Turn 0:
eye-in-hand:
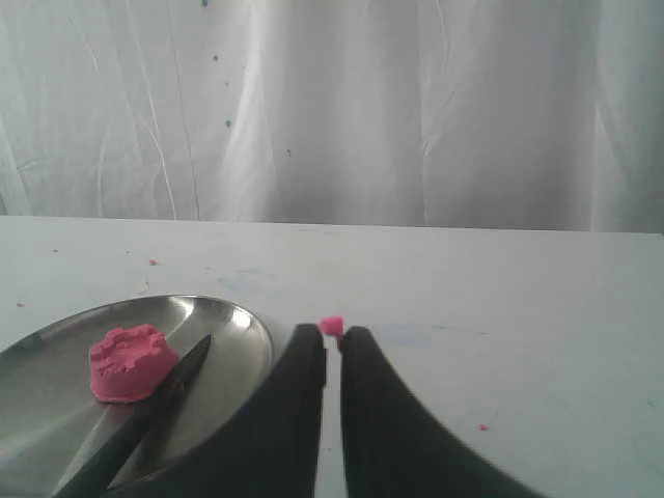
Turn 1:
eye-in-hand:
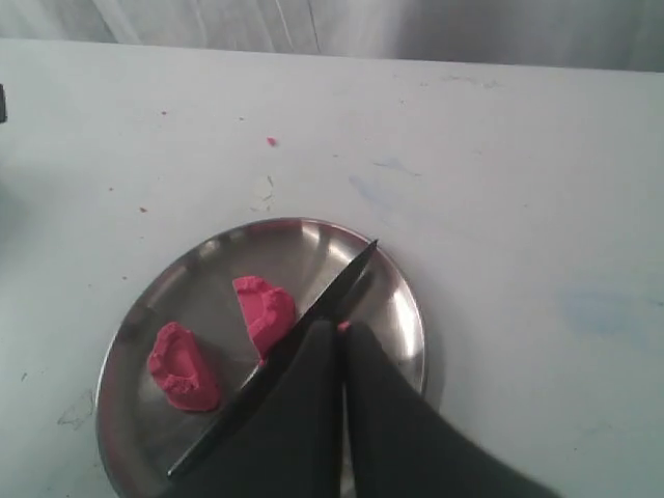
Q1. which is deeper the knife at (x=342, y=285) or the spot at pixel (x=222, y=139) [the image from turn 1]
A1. spot at pixel (x=222, y=139)

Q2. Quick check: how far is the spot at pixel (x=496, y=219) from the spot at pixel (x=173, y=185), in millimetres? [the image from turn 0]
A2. 559

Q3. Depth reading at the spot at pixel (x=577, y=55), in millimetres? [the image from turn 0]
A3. 706

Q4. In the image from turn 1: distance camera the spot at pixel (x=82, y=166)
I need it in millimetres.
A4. 622

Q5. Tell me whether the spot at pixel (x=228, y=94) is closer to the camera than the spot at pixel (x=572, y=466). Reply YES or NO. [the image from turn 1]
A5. NO.

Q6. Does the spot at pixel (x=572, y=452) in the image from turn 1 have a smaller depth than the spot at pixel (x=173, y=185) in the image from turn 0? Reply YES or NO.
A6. YES.

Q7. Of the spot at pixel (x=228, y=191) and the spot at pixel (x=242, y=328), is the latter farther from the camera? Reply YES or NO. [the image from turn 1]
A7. NO.

